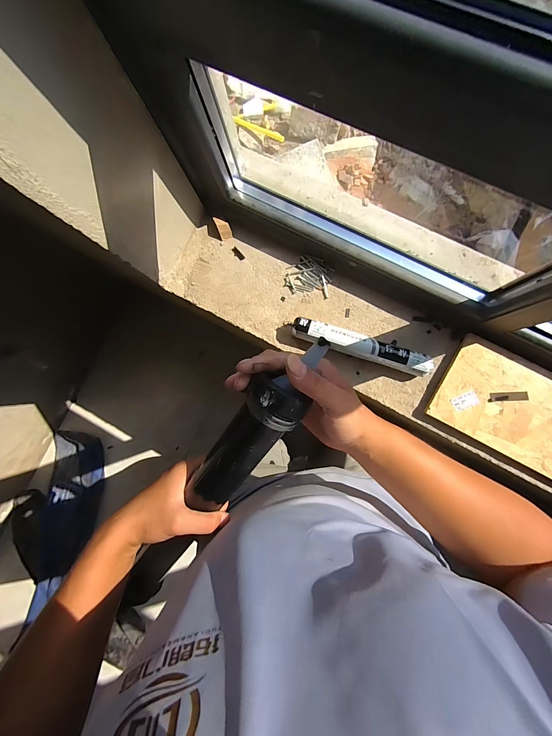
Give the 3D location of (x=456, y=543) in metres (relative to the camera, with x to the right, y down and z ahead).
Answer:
(0.188, 0.183, 0.328)

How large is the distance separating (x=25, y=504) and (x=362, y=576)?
1.852 m

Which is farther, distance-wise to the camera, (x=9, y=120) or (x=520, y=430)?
(x=520, y=430)

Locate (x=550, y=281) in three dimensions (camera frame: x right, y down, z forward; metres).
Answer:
(0.381, -0.120, 0.436)

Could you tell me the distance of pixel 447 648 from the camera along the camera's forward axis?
0.177 metres

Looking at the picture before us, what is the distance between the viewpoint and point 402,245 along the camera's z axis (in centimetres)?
68.3

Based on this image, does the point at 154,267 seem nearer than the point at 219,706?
No

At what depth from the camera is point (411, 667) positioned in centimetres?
17.0

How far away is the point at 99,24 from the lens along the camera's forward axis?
0.350m

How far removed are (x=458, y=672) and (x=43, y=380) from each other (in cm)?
160.7

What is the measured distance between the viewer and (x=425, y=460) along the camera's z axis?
1.069ft

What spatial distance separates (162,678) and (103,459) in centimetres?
155.3

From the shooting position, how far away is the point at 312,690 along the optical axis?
0.568 feet

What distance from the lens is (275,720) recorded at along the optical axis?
161 millimetres

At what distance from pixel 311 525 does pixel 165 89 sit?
568mm

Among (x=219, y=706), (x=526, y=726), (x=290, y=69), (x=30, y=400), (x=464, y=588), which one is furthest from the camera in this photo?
(x=30, y=400)

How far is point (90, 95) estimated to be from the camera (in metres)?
0.383

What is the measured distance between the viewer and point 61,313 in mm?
1442

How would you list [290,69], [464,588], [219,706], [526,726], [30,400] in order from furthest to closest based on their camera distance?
1. [30,400]
2. [290,69]
3. [464,588]
4. [219,706]
5. [526,726]

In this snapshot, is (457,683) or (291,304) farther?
(291,304)

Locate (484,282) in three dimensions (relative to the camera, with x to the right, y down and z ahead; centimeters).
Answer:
(43.7, -17.9, 65.7)

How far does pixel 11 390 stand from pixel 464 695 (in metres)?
1.556

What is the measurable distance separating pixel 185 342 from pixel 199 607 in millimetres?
2067
